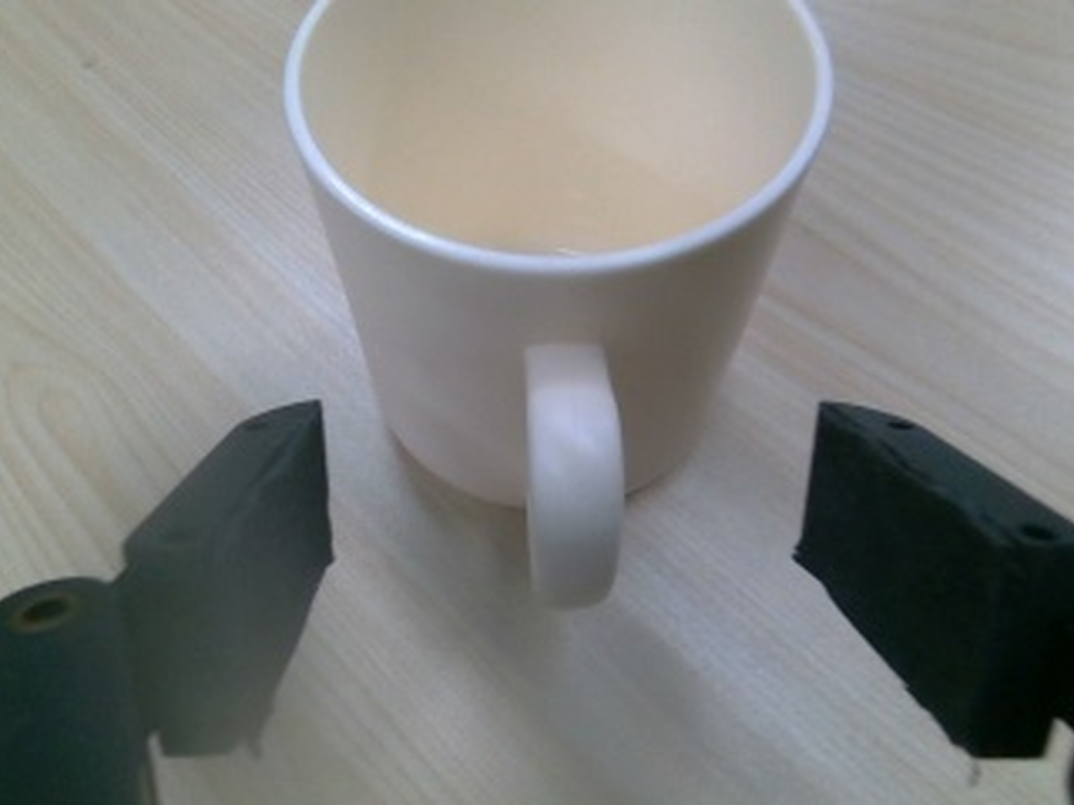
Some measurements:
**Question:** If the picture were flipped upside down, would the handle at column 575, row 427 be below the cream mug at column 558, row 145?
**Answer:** no

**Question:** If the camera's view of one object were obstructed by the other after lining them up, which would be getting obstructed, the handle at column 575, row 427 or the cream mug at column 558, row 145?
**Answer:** the cream mug

